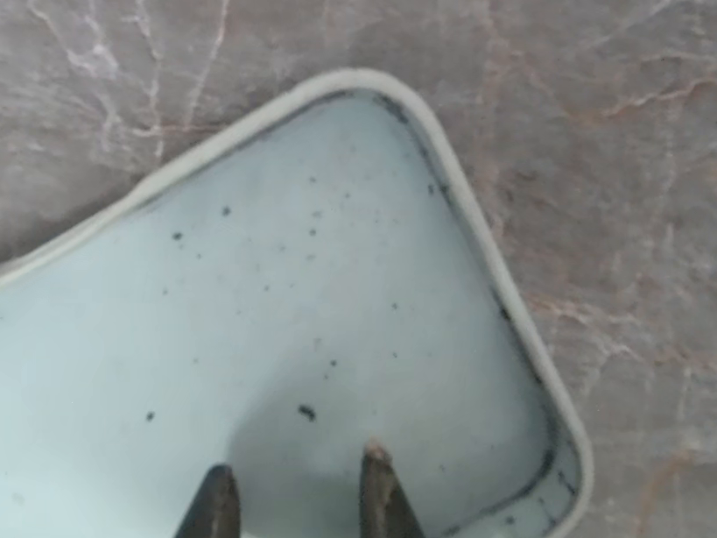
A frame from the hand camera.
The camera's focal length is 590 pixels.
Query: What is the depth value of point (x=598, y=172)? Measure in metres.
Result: 0.095 metres.
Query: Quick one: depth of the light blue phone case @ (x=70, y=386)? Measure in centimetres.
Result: 9.6 centimetres.
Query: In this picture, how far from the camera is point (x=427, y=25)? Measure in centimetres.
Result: 8.6 centimetres.
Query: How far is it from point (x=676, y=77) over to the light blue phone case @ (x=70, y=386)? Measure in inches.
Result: 4.1 inches.
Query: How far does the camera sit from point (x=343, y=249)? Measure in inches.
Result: 3.7 inches.
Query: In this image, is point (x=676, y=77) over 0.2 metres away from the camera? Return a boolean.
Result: False
